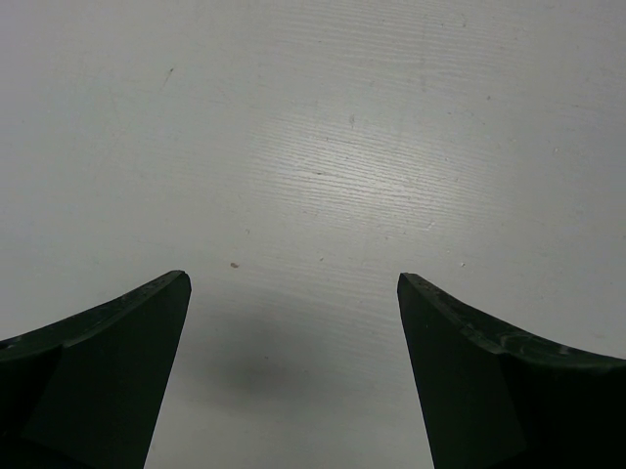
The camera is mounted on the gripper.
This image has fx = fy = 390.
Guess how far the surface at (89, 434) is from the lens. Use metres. approx. 0.084 m
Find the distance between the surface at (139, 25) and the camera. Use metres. approx. 0.318 m
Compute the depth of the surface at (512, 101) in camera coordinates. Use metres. approx. 0.311 m
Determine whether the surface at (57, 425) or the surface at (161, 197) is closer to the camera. the surface at (57, 425)
